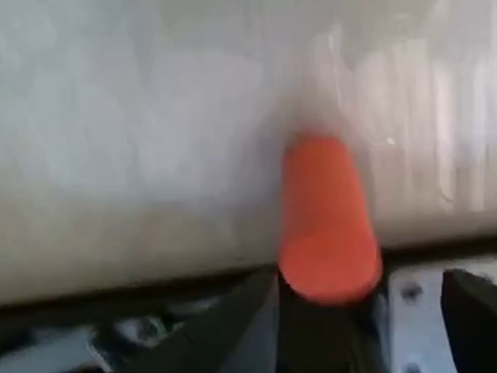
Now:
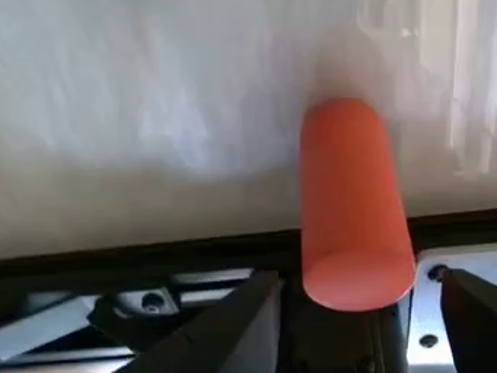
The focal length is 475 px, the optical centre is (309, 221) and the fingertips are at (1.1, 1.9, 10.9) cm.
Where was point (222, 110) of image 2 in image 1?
[212, 148]
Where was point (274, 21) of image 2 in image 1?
[259, 69]
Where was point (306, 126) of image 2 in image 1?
[286, 157]
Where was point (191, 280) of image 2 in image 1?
[184, 310]
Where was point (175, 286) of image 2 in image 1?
[169, 316]
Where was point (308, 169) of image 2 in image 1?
[287, 185]
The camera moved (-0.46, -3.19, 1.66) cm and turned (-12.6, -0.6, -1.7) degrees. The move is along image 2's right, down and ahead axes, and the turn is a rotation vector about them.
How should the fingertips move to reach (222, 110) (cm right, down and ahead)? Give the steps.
Match in image 1: (212, 148)
Lens distortion: small
Corrected for the turn = (212, 148) rotated by (12.6, 0.6, 1.7) degrees = (215, 33)
Shift in y = 33 − 110 = -77 px
Pixels from centre = 33 − 221 = -188 px
Depth = (focal length × move down − pixels from centre × move ahead) ÷ shift = (475 × (-3.19) − (-188) × 1.66) ÷ (-77) = (-1515.25 − (-312.08)) ÷ (-77) = -1203.17 ÷ (-77) = 15.6 cm
Right of the camera = (x − centre x) × depth ÷ focal length = (222 − 309) × 15.6 ÷ 475 = -2.9 cm
Down from the camera = (y − centre y) × depth ÷ focal length = (110 − 221) × 15.6 ÷ 475 = -3.6 cm
Offset = (right, down, depth) − fingertips = (-2.9, -3.6, 15.6) − (1.1, 1.9, 10.9) = (-4.0, -5.5, 4.7) cm
Between the fingers? no
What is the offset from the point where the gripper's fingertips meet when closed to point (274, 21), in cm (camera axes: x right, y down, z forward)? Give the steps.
Match in image 1: (259, 69)
Lens distortion: small
Corrected for the turn = (259, 69) rotated by (12.6, 0.6, 1.7) degrees = (266, -58)
Shift in y = -58 − 21 = -79 px
Pixels from centre = -58 − 221 = -279 px
Depth = (focal length × move down − pixels from centre × move ahead) ÷ shift = (475 × (-3.19) − (-279) × 1.66) ÷ (-79) = (-1515.25 − (-463.14)) ÷ (-79) = -1052.11 ÷ (-79) = 13.3 cm
Right of the camera = (x − centre x) × depth ÷ focal length = (274 − 309) × 13.3 ÷ 475 = -1.0 cm
Down from the camera = (y − centre y) × depth ÷ focal length = (21 − 221) × 13.3 ÷ 475 = -5.6 cm
Offset = (right, down, depth) − fingertips = (-1.0, -5.6, 13.3) − (1.1, 1.9, 10.9) = (-2.1, -7.5, 2.4) cm
Between the fingers? no
